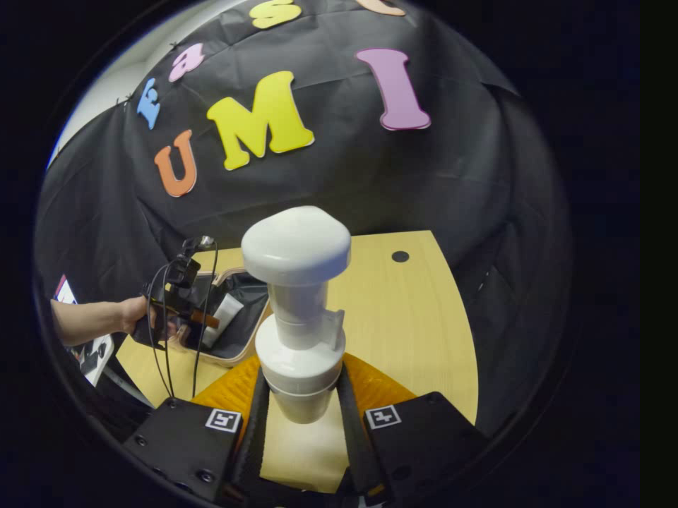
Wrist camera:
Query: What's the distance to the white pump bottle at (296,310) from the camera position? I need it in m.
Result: Roughly 0.073 m.
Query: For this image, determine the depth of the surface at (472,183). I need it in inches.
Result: Roughly 28.1 in.
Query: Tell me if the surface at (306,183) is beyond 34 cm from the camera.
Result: Yes.
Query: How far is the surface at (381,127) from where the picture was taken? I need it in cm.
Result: Roughly 63.1 cm.
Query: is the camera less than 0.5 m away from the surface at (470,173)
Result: No.
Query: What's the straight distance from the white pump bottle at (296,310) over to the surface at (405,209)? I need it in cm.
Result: Roughly 80.8 cm.
